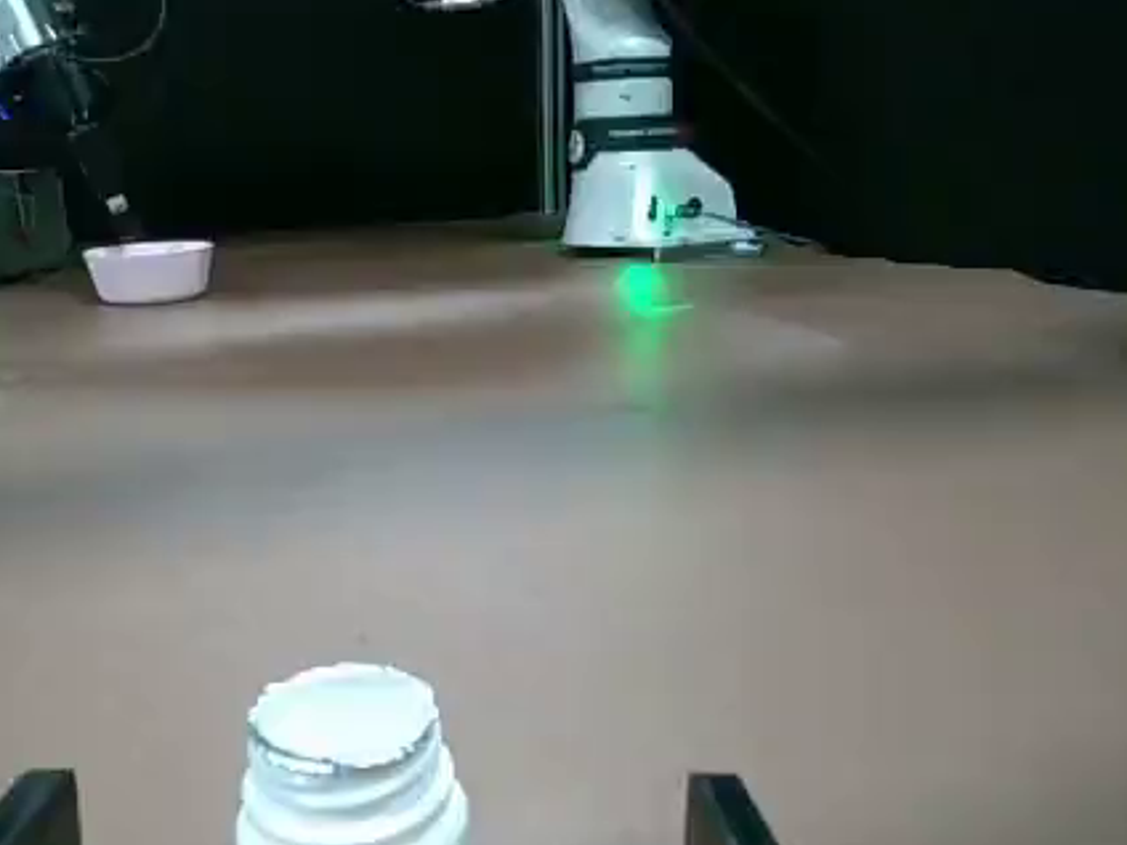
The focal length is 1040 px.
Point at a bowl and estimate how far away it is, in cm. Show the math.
Pixel: (163, 272)
Edges: (92, 276), (209, 270)
Apparent span = sqrt((209 - 92)**2 + (276 - 270)**2) = 117 px
Real span ~ 10.5 cm
Depth = focal length * real span / apparent span = 1040 * 10.5 / 117 = 93.3 cm
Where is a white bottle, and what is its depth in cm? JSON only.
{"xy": [352, 822], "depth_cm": 13.7}
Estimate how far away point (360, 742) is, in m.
0.139
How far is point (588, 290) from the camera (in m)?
0.890
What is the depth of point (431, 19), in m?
1.725
